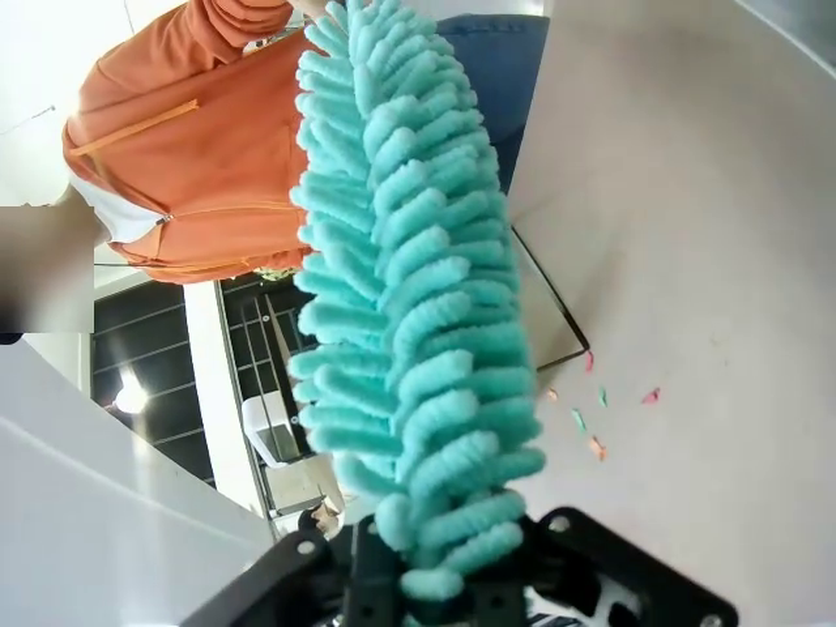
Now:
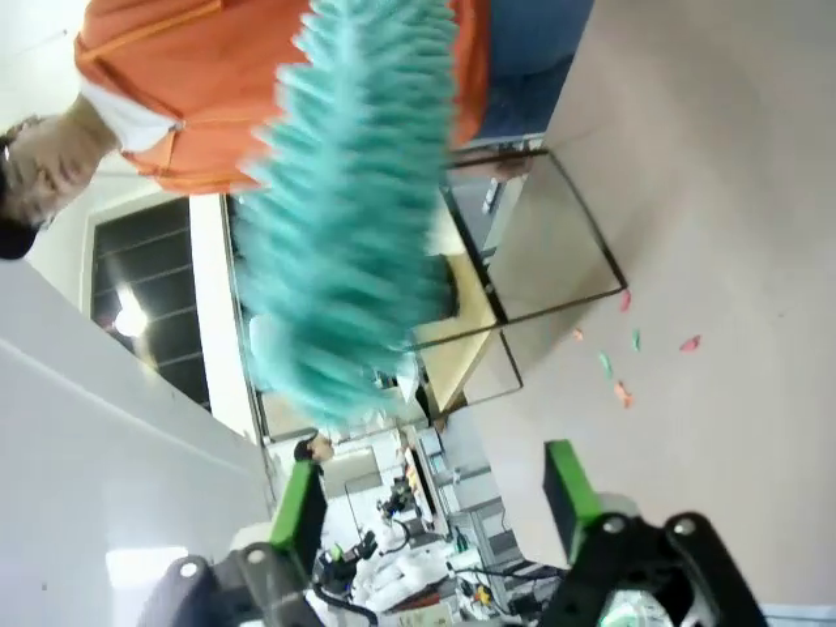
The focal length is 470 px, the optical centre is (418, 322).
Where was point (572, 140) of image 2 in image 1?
[532, 210]
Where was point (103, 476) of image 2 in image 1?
[110, 552]
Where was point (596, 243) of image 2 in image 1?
[558, 308]
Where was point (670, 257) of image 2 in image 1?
[624, 318]
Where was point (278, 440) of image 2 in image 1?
[285, 513]
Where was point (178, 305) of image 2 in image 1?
[176, 382]
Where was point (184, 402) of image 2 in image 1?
[188, 479]
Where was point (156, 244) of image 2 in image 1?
[150, 321]
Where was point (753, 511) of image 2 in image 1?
[728, 547]
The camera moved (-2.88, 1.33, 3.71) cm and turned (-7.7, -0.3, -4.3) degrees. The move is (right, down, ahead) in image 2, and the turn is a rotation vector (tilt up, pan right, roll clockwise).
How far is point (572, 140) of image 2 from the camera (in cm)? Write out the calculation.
Same point in image 1: (532, 210)
Lens distortion: too large to triangulate
Depth: about 49.5 cm
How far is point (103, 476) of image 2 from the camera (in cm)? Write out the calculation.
Same point in image 1: (110, 552)
Lens distortion: too large to triangulate
Depth: about 216.4 cm
